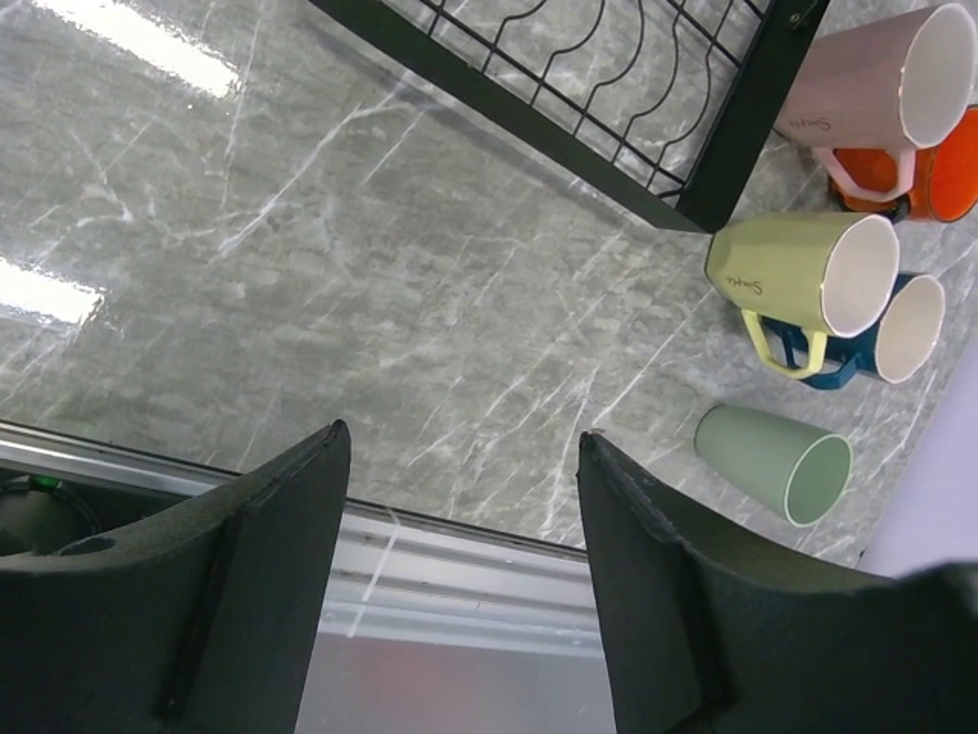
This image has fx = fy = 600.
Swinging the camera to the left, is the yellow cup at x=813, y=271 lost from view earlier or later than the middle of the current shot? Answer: earlier
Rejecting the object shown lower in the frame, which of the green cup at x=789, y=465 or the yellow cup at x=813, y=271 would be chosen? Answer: the yellow cup
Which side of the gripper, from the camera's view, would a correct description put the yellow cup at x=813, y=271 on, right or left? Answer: right
